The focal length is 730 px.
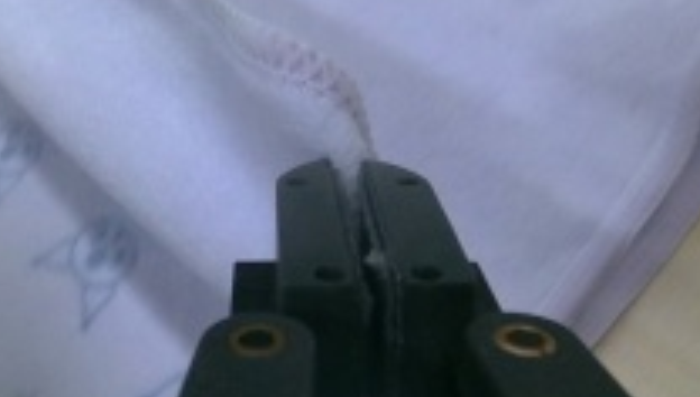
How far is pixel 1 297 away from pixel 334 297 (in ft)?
0.44

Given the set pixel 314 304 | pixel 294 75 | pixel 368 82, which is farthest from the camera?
pixel 368 82

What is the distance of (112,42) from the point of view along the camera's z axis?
0.579 ft

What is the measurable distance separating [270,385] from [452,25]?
0.15 metres

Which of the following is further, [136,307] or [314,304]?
[136,307]

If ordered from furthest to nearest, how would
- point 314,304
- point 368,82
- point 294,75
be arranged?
point 368,82 > point 294,75 > point 314,304

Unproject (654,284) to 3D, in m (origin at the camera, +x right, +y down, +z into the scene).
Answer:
(0.064, 0.018, 0.162)

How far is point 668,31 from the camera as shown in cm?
17.6

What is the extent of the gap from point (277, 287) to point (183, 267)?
0.306 feet

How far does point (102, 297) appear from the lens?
170 millimetres

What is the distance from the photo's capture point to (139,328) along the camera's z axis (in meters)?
0.17

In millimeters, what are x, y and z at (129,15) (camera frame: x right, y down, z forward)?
(-56, -46, 179)

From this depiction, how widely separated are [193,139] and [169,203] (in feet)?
0.05

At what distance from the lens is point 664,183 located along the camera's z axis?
15.9cm

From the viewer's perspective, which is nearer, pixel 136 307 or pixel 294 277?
pixel 294 277

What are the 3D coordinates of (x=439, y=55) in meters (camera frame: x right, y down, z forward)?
(0.023, -0.037, 0.193)

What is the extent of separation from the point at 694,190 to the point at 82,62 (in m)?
0.15

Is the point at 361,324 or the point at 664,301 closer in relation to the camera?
the point at 361,324

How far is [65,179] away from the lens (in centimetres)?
18.9

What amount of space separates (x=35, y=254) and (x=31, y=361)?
29mm

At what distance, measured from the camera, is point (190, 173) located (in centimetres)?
15.5

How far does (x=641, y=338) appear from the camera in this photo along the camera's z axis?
15.6 centimetres

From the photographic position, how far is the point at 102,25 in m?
0.18
